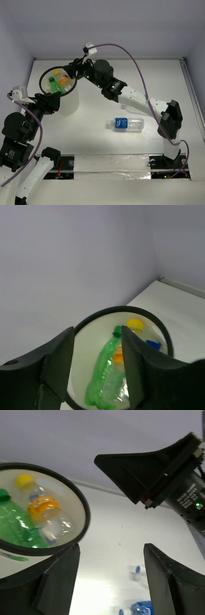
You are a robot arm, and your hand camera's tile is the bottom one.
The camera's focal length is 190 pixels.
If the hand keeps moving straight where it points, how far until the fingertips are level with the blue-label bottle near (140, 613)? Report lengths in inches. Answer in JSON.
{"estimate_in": 1.8}
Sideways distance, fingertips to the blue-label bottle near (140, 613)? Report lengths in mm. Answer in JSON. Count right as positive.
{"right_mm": 66}
